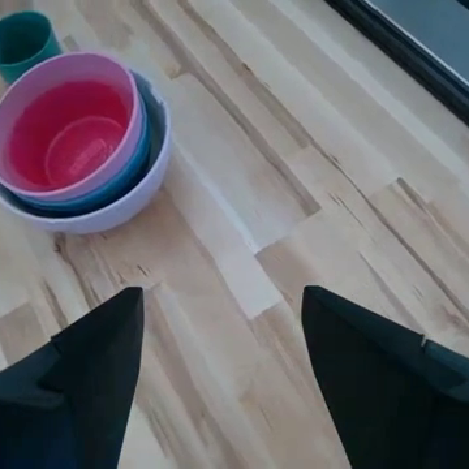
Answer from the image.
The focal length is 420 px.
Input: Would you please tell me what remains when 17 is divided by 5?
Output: A remainder of 2
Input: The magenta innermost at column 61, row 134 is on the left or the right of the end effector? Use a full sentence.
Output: To center on the magenta innermost at column 61, row 134, the arm must translate left.
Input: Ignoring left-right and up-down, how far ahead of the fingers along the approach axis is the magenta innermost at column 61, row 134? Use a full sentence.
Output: In the gripper's forward direction, the gap from the tips to the magenta innermost at column 61, row 134 measures 35.8 centimeters.
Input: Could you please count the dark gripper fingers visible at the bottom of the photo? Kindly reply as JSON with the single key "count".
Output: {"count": 2}
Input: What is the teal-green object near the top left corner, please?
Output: It looks like a small cup.
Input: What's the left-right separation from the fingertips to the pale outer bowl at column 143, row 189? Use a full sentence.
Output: Seen from the wrist camera, the pale outer bowl at column 143, row 189 is offset from the fingertips by 4.9 centimeters left.
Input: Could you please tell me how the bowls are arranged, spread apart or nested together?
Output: The bowls are nested together, one inside another.
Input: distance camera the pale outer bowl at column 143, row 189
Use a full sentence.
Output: The range from the camera to the pale outer bowl at column 143, row 189 is 37.4 centimeters.
